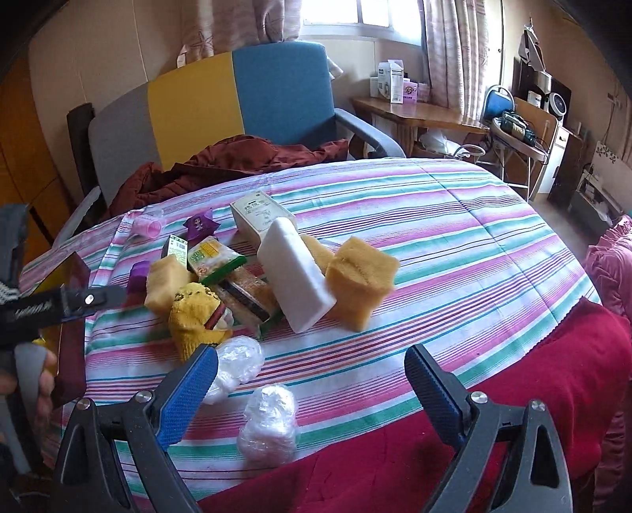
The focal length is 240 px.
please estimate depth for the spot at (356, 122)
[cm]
74.1
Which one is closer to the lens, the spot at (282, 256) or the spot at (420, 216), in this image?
spot at (282, 256)
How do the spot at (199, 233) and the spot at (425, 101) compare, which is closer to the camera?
spot at (199, 233)
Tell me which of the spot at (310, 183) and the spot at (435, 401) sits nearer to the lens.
spot at (435, 401)
